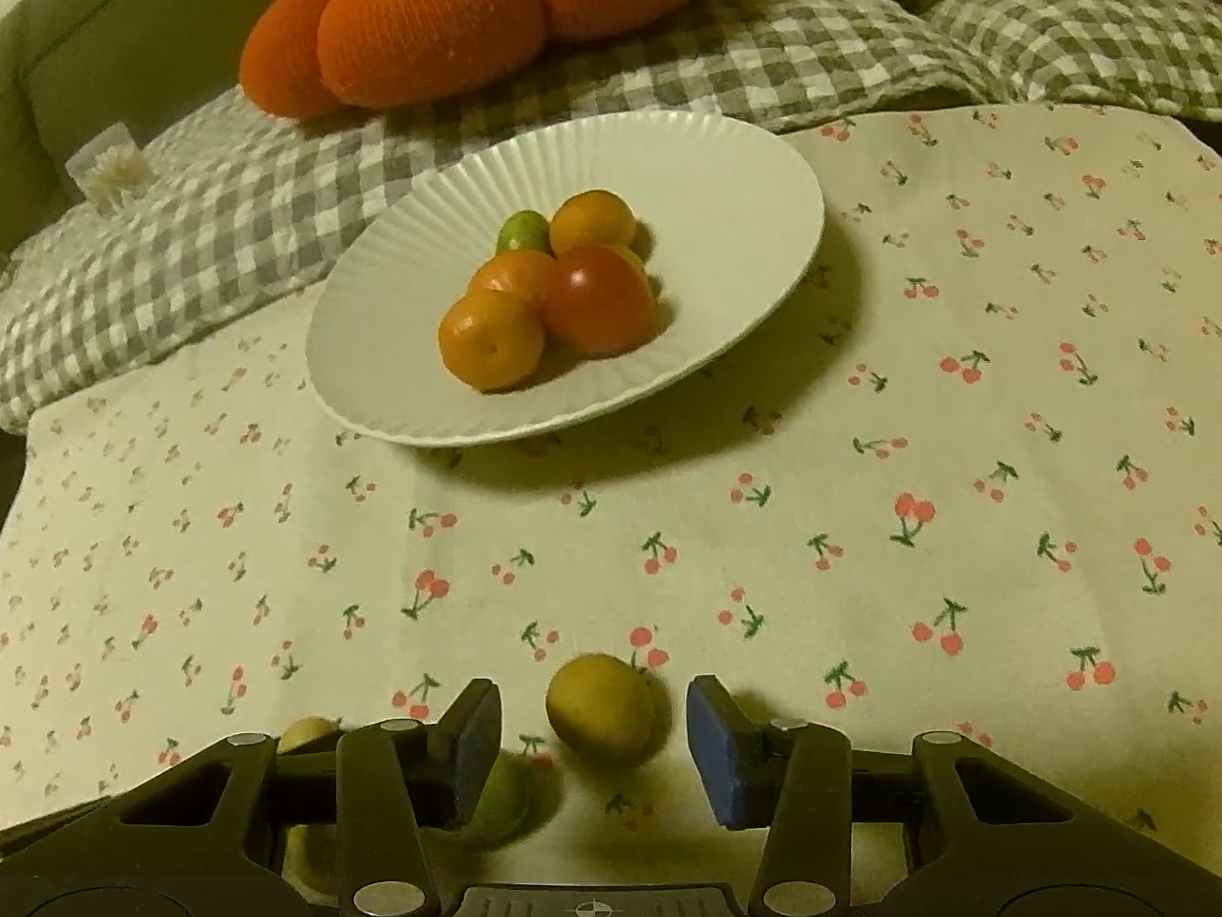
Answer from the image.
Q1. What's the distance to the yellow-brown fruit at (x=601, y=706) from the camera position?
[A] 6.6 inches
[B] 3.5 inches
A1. [A]

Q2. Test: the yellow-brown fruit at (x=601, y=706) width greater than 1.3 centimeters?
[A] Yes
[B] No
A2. [A]

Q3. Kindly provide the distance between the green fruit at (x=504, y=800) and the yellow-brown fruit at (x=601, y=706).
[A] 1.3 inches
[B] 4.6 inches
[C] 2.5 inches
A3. [A]

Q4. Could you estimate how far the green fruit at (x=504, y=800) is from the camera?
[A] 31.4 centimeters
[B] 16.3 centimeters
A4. [B]

